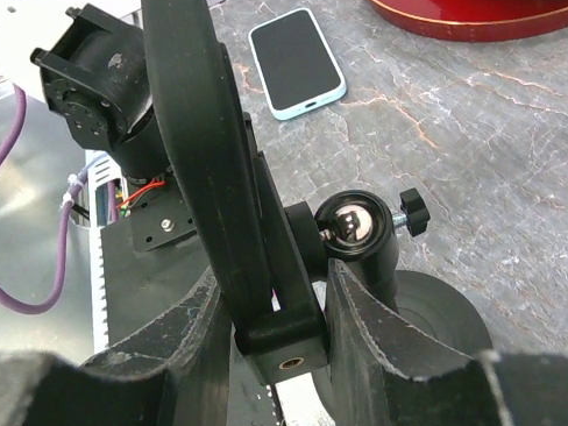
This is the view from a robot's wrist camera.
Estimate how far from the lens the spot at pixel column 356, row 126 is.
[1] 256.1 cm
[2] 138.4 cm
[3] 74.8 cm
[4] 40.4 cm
[4]
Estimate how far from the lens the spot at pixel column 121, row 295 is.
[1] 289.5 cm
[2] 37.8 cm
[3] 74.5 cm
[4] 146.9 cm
[2]
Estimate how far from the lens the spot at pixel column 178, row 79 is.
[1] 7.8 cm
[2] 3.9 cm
[1]
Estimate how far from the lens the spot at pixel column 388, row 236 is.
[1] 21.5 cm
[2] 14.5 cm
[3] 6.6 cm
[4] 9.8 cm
[2]
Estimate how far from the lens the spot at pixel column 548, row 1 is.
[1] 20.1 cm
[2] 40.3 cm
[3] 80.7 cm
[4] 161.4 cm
[2]
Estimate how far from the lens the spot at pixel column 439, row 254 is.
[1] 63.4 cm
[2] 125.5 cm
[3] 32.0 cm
[3]
